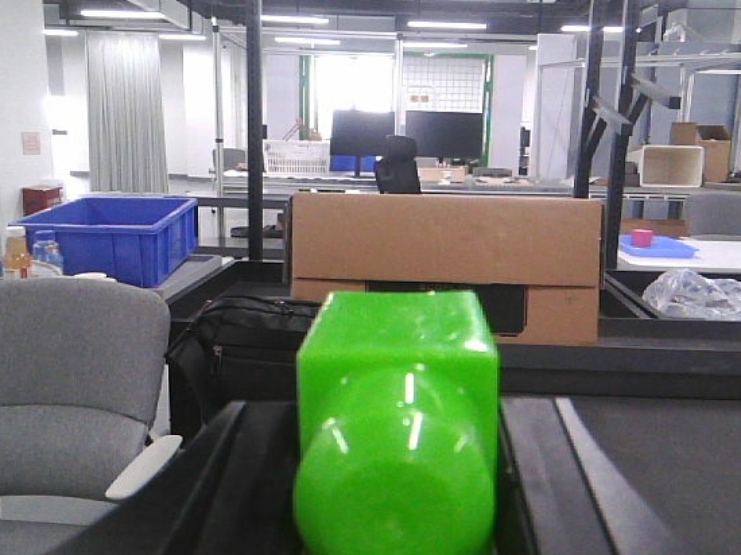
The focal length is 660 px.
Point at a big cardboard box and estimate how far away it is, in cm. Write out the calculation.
Position in the image: (527, 251)
Endpoints: (291, 263), (599, 271)
Span in the image = √((599 - 291)² + (271 - 263)²) = 308 px
True span ≈ 45.0 cm
Depth = focal length · true span / span in the image = 660 · 45.0 / 308 = 96.4 cm
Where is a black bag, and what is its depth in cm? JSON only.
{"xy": [233, 354], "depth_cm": 83.2}
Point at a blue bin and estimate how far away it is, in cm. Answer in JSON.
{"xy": [131, 237], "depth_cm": 152.3}
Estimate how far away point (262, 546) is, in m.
0.083
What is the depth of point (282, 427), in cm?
9.7
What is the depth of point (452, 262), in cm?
96.6
